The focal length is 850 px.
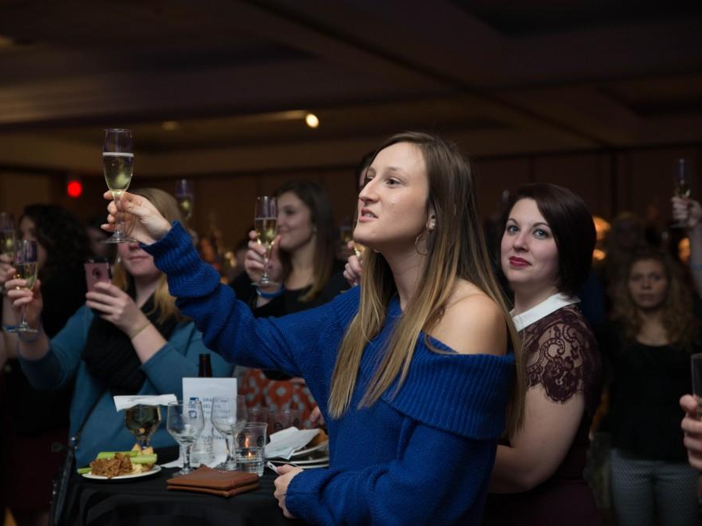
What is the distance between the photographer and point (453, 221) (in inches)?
71.8

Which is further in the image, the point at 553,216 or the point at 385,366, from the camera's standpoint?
the point at 553,216

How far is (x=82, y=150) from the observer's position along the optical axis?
12412mm

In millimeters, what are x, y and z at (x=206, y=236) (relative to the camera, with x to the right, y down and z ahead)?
(-1322, -242, 7789)

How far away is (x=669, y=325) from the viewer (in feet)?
12.6

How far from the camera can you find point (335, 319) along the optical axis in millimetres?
2052

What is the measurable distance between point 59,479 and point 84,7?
4.52m

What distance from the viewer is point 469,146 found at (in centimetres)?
1201

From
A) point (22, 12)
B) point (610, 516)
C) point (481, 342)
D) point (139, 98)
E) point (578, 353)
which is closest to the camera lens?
point (481, 342)

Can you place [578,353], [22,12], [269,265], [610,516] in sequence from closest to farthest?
[578,353] < [269,265] < [610,516] < [22,12]

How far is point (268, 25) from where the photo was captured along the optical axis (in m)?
5.53

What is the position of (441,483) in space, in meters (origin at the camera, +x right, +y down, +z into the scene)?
(0.17, 0.43, 1.65)

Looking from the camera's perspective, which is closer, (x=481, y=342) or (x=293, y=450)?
(x=481, y=342)

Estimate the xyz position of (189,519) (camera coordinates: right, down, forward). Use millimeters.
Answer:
(-376, 596, 1976)

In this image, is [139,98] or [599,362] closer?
[599,362]

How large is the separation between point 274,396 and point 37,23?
467 cm

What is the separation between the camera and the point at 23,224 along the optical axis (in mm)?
4441

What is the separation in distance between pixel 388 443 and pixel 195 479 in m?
0.58

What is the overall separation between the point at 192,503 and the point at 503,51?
5.69 m

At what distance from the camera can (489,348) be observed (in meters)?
1.73

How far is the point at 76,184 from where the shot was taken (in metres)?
12.7

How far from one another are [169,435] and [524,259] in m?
1.27

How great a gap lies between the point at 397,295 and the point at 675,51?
5.27 m
